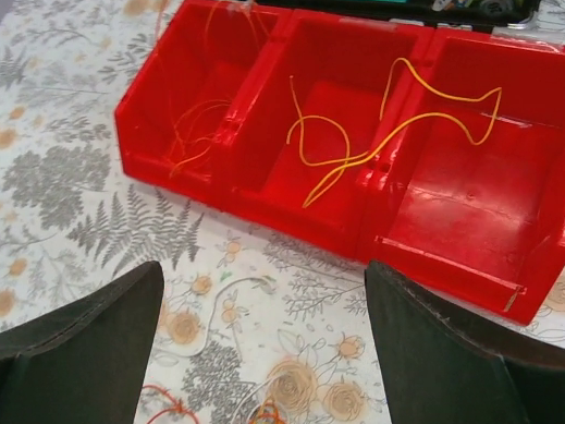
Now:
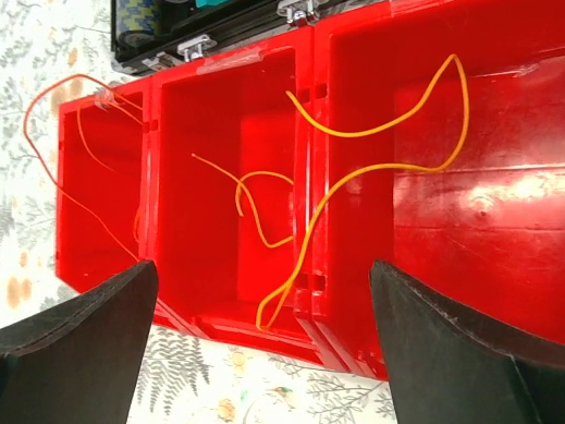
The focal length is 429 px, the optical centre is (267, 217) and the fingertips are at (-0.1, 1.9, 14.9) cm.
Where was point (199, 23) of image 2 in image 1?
[327, 3]
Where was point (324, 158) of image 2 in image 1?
[416, 99]
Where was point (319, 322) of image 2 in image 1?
[371, 195]
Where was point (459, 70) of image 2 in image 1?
[497, 100]
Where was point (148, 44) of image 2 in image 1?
out of view
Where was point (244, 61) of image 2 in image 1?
[382, 27]
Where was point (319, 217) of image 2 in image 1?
[400, 130]
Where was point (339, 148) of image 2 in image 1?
[428, 97]
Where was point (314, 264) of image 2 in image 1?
[385, 156]
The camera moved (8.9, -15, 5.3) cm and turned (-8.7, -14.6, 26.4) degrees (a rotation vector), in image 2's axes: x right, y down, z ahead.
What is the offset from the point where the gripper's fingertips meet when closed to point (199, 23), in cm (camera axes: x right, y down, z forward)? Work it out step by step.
Same point in image 1: (327, 3)
Lens distortion: small
With the camera's turn undone = (327, 3) rotated by (8.7, 14.6, -26.4) degrees = (317, -127)
Parallax in y = -127 - 23 = -150 px
Pixels from centre = -127 - 217 = -344 px
Depth = (focal length × move down - pixels from centre × move ahead) / parallax = (429 × (-15) - (-344) × 5.3) / (-150) = (-6435 - (-1823.2)) / (-150) = -4611.8 / (-150) = 30.7 cm
Right of the camera = (x - centre x) × depth / focal length = (199 - 267) × 30.7 / 429 = -4.9 cm
Down from the camera = (y - centre y) × depth / focal length = (23 - 217) × 30.7 / 429 = -13.9 cm
From the fingertips = (right, down, depth) - fingertips = (-4.9, -13.9, 30.7) - (-0.1, 1.9, 14.9) = (-4.8, -15.8, 15.8) cm
Would closing now pinch that exact spot? no
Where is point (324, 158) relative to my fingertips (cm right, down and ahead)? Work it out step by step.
Same point in image 1: (416, 99)
Lens distortion: small
With the camera's turn undone = (416, 99) rotated by (8.7, 14.6, -26.4) degrees = (463, -86)
Parallax in y = -86 - 158 = -244 px
Pixels from centre = -86 - 217 = -303 px
Depth = (focal length × move down - pixels from centre × move ahead) / parallax = (429 × (-15) - (-303) × 5.3) / (-244) = (-6435 - (-1605.9)) / (-244) = -4829.1 / (-244) = 19.8 cm
Right of the camera = (x - centre x) × depth / focal length = (324 - 267) × 19.8 / 429 = 2.6 cm
Down from the camera = (y - centre y) × depth / focal length = (158 - 217) × 19.8 / 429 = -2.7 cm
From the fingertips = (right, down, depth) - fingertips = (2.6, -2.7, 19.8) - (-0.1, 1.9, 14.9) = (2.7, -4.6, 4.9) cm
Would closing now pinch that exact spot? no
